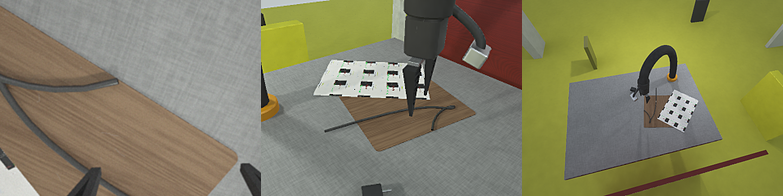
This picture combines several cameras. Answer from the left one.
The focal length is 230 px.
- the surface at <73, 88> camera range: 0.190m
- the surface at <29, 191> camera range: 0.232m
- the surface at <144, 12> camera range: 0.174m
- the surface at <74, 109> camera range: 0.202m
- the surface at <255, 41> camera range: 0.173m
- the surface at <208, 187> camera range: 0.217m
- the surface at <76, 0> camera range: 0.176m
